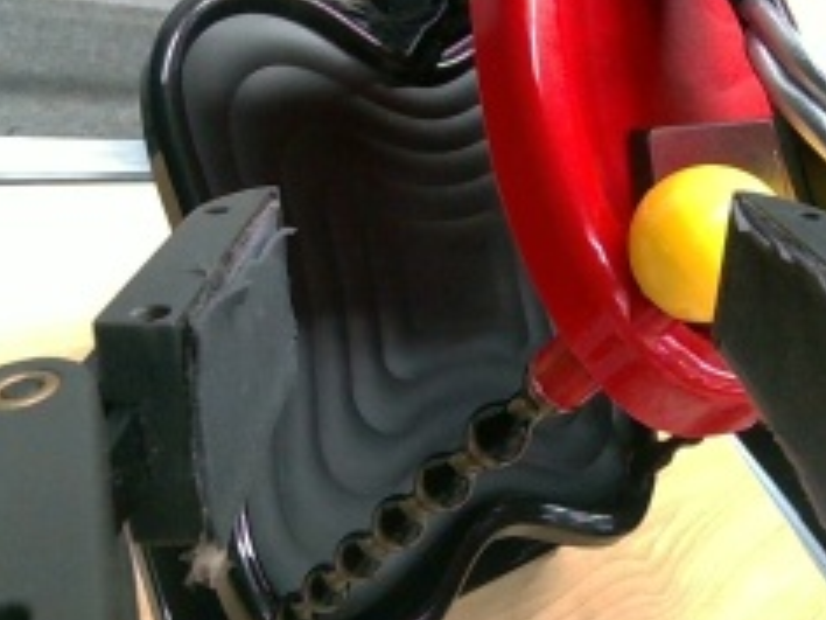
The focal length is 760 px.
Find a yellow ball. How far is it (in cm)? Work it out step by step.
Pixel: (684, 215)
Endpoints: (656, 304), (717, 166)
Size in the image = sqrt((717 - 656)^2 + (304 - 166)^2) = 151 px
Actual size: about 3.0 cm
Distance = focal length * actual size / size in the image = 760 * 3.0 / 151 = 15.1 cm
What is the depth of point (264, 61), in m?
0.35
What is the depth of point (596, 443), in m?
0.44
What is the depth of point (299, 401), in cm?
33.8
